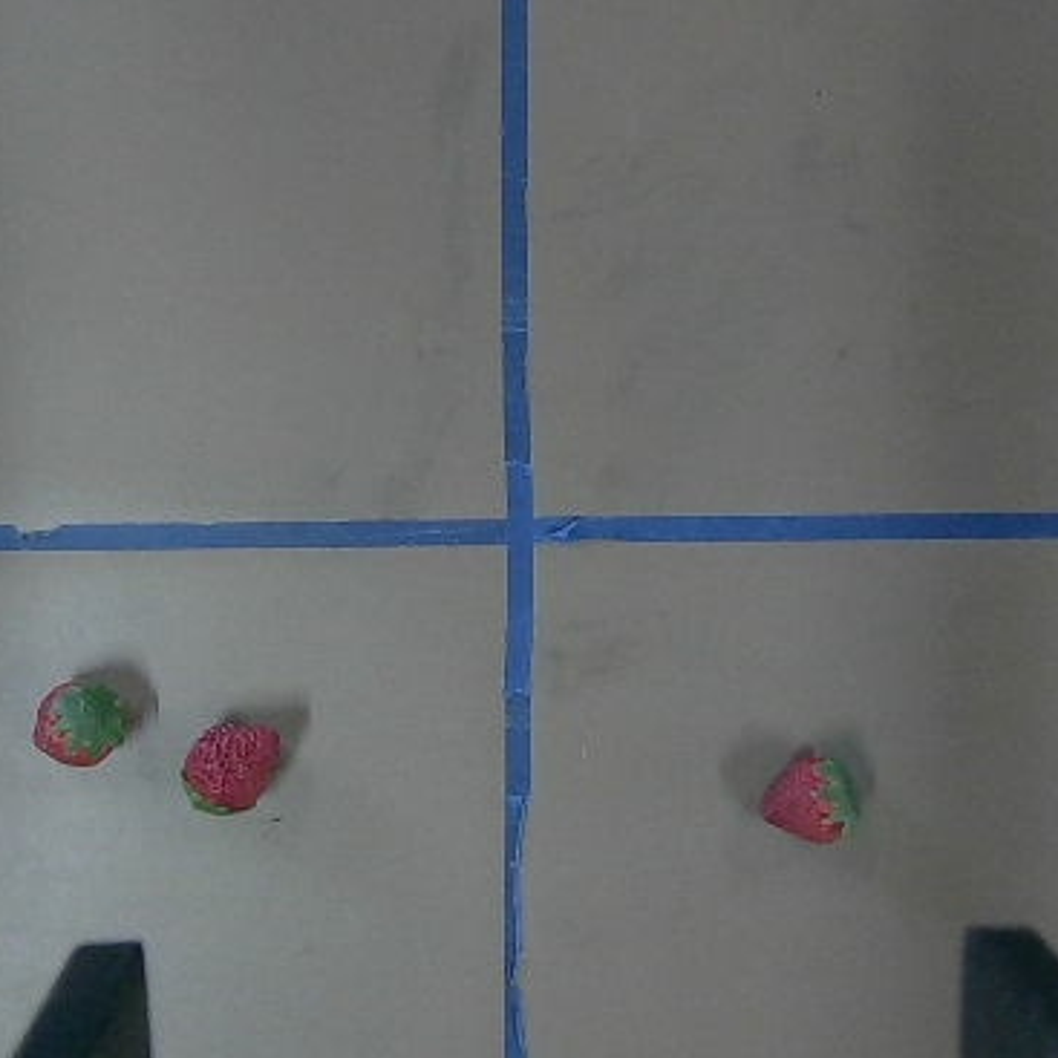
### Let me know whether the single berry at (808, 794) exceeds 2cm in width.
yes

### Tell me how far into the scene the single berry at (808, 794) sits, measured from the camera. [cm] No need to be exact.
49

